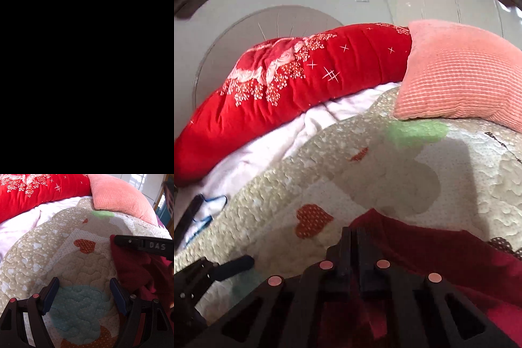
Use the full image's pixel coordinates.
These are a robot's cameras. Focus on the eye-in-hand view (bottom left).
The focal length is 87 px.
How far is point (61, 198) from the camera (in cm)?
33.6
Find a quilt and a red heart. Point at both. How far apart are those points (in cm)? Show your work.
Quilt: pixel (46, 256), depth ≈ 14.2 cm
Red heart: pixel (84, 246), depth ≈ 17.5 cm
Offset across the image ≈ 7.1 cm
Depth offset = 17.5 − 14.2 = 3.3 cm
Straight-line distance = √(offset across the image² + depth offset²) = √(7.1² + 3.3²) = 7.8 cm
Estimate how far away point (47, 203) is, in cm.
31.6
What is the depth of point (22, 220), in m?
0.206
